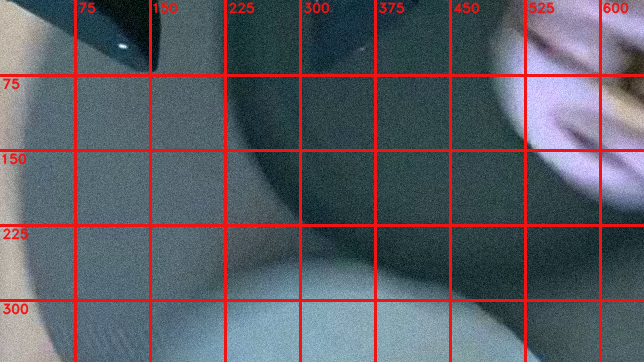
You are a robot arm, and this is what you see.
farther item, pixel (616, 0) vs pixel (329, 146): Pixel (329, 146).
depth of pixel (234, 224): 10.6 in.
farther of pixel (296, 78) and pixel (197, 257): Pixel (197, 257).
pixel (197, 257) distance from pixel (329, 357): 3.1 in.
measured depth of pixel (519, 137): 9.0 in.
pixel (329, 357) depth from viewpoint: 10.9 in.
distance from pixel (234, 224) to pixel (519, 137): 5.2 in.
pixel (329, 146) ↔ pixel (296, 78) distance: 1.3 in.
